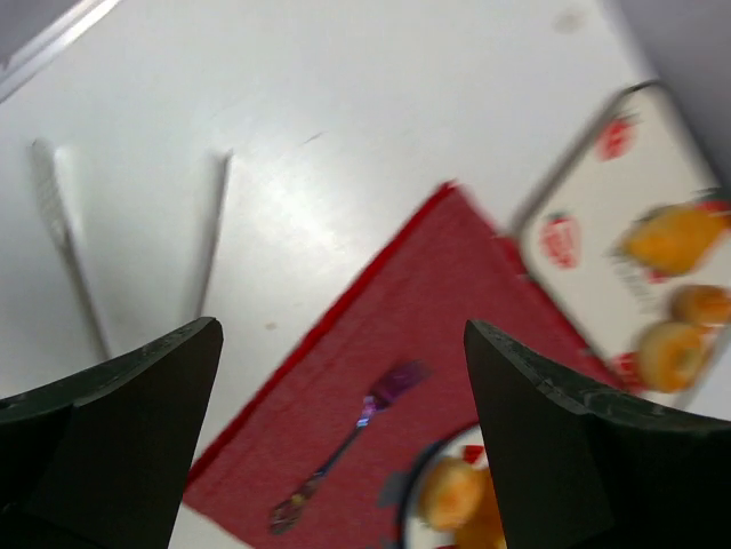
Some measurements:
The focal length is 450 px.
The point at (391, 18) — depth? 39.9 centimetres.
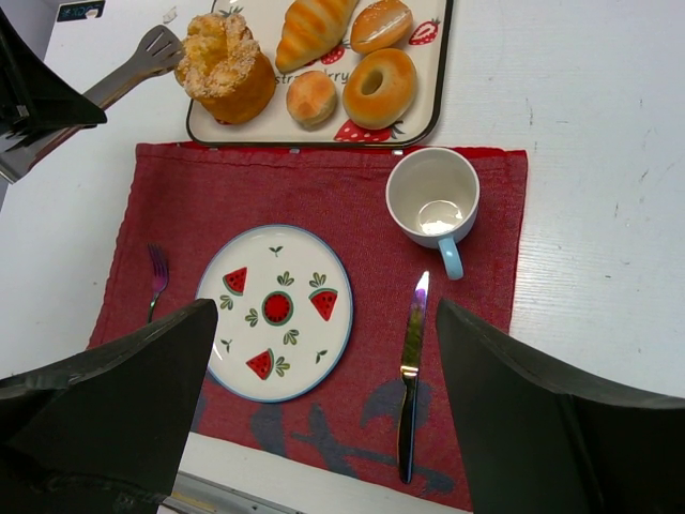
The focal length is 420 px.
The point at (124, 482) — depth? 8.7 centimetres.
